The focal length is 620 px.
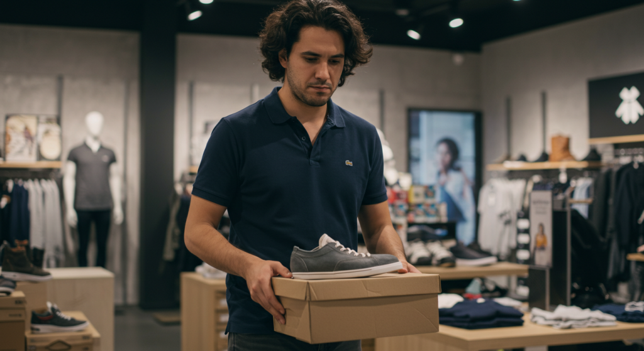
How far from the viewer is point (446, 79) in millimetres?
9570

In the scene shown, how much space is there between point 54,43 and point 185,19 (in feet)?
5.26

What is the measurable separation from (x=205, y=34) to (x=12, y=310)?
585cm

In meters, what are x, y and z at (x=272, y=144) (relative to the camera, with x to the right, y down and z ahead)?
(-0.12, -0.08, 1.49)

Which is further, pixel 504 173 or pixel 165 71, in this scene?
pixel 504 173

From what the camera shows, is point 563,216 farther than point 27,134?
No

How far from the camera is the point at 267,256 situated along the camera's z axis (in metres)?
1.44

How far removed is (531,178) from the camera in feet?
27.3

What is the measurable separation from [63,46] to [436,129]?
524 cm

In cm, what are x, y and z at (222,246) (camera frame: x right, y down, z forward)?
(-22, 16, 138)

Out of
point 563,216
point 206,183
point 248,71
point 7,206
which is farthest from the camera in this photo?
point 248,71

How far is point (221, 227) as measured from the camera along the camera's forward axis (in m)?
6.05

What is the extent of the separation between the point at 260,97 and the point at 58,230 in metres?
2.93

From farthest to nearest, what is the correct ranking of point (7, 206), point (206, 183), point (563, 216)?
point (7, 206) > point (563, 216) > point (206, 183)

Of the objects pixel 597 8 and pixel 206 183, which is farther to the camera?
pixel 597 8

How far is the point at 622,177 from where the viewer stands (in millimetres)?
6527

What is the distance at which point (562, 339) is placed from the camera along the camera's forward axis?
2.76m

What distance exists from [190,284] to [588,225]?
2.74 m

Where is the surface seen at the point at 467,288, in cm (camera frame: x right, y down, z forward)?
(102, 79, 434)

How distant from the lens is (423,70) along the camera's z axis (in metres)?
9.42

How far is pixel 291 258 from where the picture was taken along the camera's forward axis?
4.36 feet

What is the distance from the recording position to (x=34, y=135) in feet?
23.3

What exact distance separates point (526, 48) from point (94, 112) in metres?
5.97
